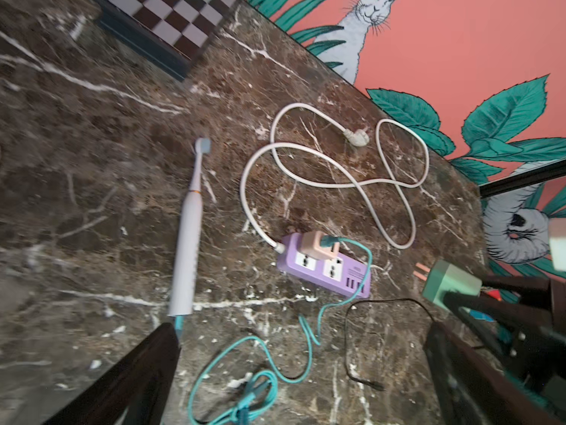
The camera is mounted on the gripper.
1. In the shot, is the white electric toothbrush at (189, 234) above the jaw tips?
Yes.
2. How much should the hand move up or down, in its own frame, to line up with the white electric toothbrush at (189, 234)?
Move 3.6 inches down.
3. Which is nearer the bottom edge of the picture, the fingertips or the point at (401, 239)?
The fingertips are closer to the bottom edge than the point at (401, 239).
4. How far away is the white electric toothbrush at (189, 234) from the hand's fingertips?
About 9.7 inches.
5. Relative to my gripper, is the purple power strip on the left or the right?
Right, as far as I can tell.
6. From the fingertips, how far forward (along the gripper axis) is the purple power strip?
Approximately 9.0 inches.
